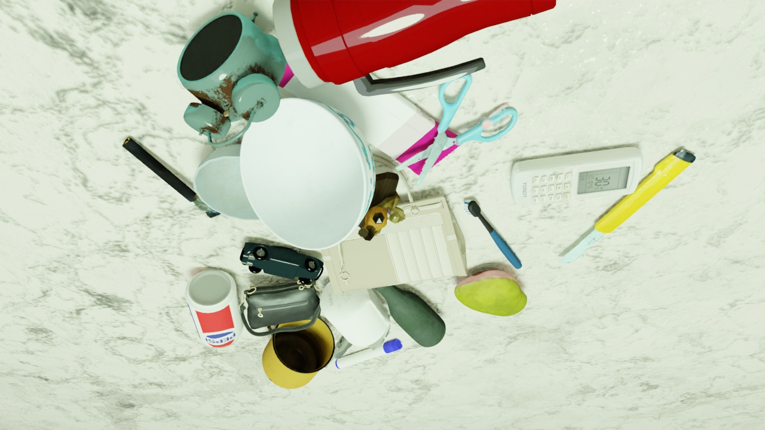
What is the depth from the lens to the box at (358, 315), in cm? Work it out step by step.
Edge pixels: (321, 315), (388, 315)
Physical size across the line of sight ~ 10.1 cm
Size in pixels = 388 - 321 = 67 px
Focal length ~ 550 px
Distance from the camera = focal length * physical size / size in pixels = 550 * 10.1 / 67 = 82.9 cm
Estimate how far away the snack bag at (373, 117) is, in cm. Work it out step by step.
Edge pixels: (288, 66), (429, 146)
Physical size across the line of sight ~ 16.2 cm
Size in pixels = sqrt((429 - 288)**2 + (146 - 66)**2) = 162 px
Distance from the camera = focal length * physical size / size in pixels = 550 * 16.2 / 162 = 55.0 cm
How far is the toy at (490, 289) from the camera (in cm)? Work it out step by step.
Edge pixels: (454, 293), (525, 294)
Physical size across the line of sight ~ 10.1 cm
Size in pixels = sqrt((525 - 454)**2 + (294 - 293)**2) = 71 px
Distance from the camera = focal length * physical size / size in pixels = 550 * 10.1 / 71 = 78.2 cm
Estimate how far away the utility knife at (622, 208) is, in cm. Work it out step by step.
Edge pixels: (563, 262), (688, 150)
Physical size across the line of sight ~ 20.3 cm
Size in pixels = sqrt((688 - 563)**2 + (262 - 150)**2) = 168 px
Distance from the camera = focal length * physical size / size in pixels = 550 * 20.3 / 168 = 66.5 cm
